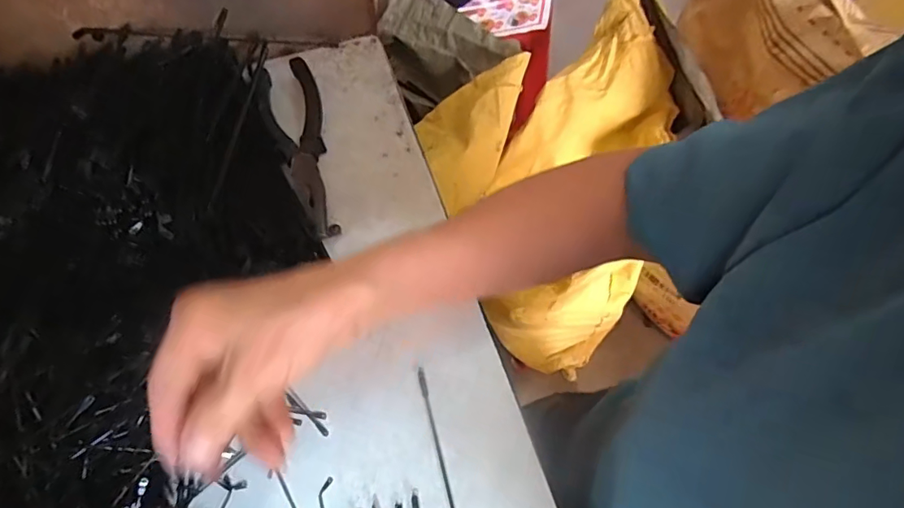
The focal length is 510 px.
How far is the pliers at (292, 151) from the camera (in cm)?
40.7
